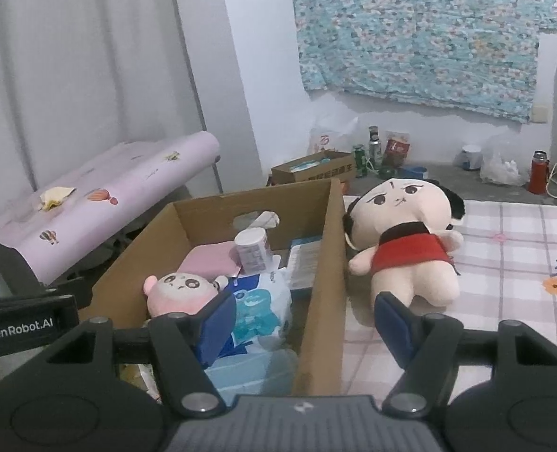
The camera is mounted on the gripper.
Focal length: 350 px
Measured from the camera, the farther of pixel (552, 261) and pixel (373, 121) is pixel (373, 121).
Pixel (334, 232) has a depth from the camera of 38.8 cm.
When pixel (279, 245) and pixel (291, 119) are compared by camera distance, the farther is pixel (291, 119).
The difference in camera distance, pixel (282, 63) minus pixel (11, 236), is 85.7 cm.
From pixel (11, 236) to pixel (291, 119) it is 137.4 cm.
